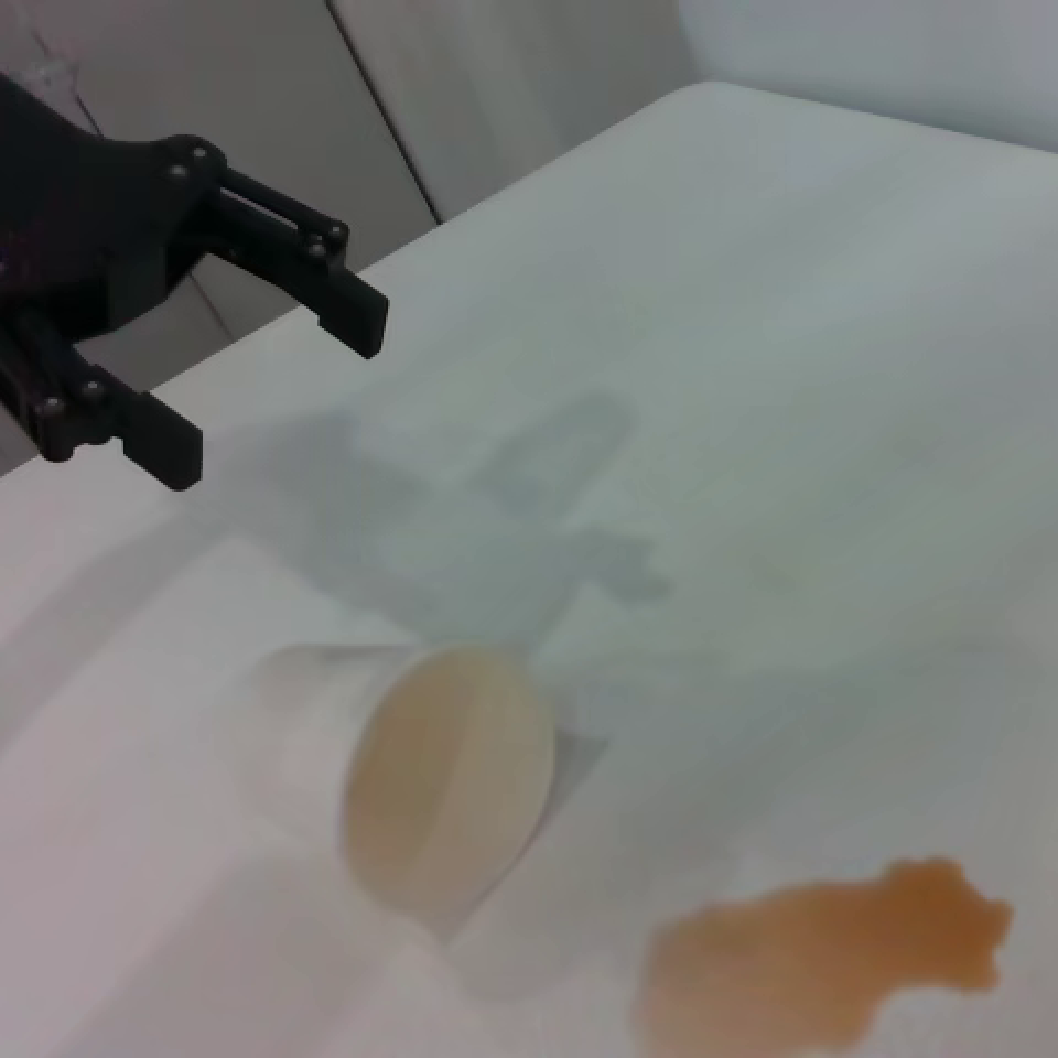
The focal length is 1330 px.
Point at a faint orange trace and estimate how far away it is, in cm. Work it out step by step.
Position in the image: (779, 975)
Edge pixels: (634, 1011), (1008, 924)
Size in pixels = sqrt((1008 - 634)**2 + (1011 - 924)**2) = 384 px
Actual size ~ 9.4 cm
Depth = focal length * actual size / size in pixels = 1330 * 9.4 / 384 = 32.6 cm
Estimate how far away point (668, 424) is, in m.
0.536
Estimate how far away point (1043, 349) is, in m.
0.496
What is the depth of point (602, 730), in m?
0.413
